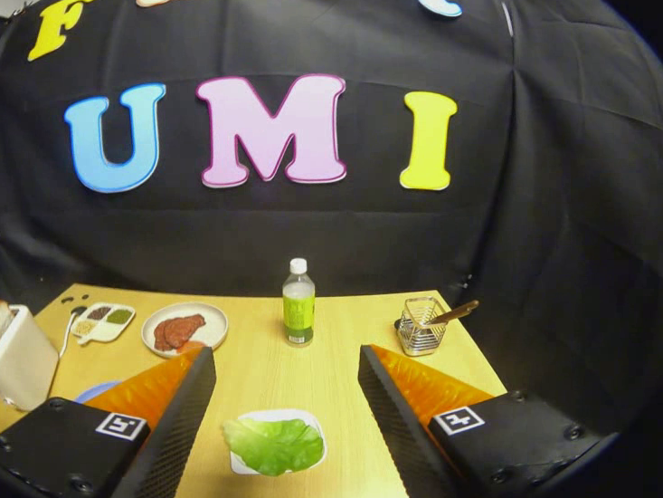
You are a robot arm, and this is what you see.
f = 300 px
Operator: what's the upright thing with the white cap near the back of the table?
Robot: It's a plastic drink bottle with a green label.
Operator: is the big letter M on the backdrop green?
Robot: No, the M is pink-purple.
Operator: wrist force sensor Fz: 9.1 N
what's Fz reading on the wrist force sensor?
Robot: Fz is reading 9.1 N.
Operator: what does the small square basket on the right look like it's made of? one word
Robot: Metal
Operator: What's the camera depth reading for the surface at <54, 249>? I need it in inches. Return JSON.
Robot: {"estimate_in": 27.2}
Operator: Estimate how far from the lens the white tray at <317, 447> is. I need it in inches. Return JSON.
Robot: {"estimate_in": 12.8}
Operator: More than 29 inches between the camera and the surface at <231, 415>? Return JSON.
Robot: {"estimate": false}
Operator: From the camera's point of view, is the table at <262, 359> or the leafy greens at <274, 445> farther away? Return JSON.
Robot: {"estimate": "table"}
